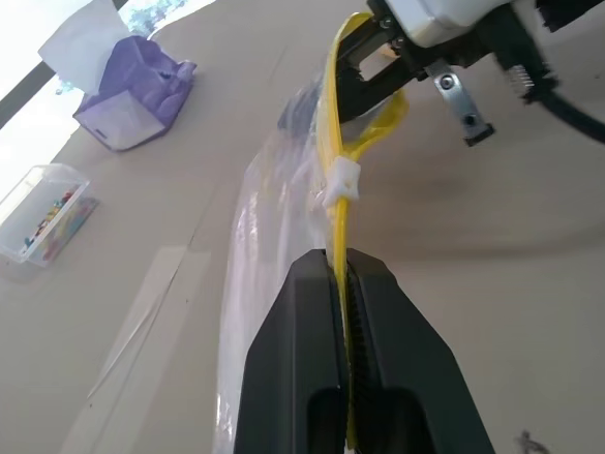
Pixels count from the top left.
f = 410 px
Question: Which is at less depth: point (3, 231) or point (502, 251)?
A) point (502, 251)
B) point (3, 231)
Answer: A) point (502, 251)

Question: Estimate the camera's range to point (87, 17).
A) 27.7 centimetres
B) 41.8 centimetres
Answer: B) 41.8 centimetres

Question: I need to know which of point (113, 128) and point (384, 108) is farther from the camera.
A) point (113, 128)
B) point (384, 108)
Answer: A) point (113, 128)

